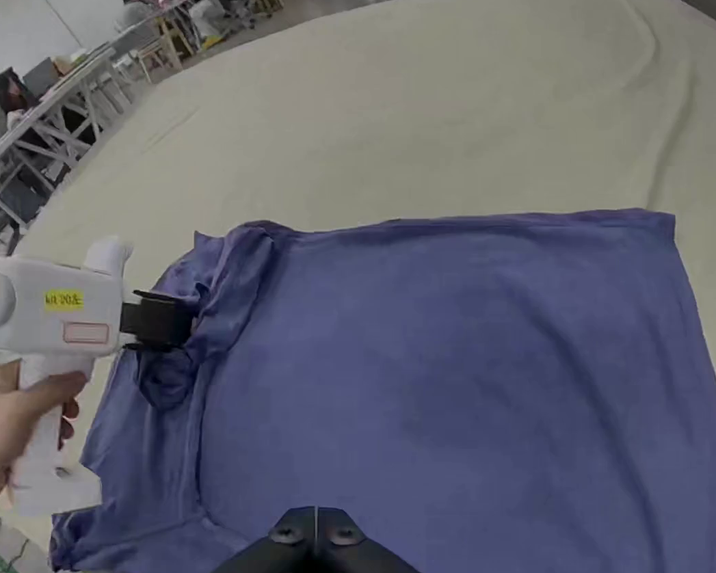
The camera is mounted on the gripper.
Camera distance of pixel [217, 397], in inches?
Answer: Its depth is about 12.4 in.
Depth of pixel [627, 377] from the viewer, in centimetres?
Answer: Its depth is about 22.9 cm.
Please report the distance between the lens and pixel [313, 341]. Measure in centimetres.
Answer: Depth: 32.5 cm.
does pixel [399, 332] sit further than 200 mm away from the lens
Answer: yes
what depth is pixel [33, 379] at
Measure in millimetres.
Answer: Depth: 203 mm.
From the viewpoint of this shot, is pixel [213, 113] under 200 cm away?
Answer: yes
